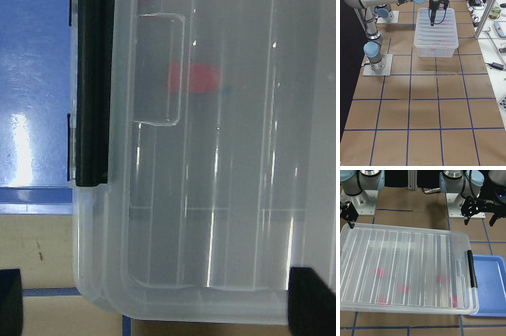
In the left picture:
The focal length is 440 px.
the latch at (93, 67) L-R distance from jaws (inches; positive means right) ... -1.4
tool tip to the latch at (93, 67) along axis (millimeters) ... 177
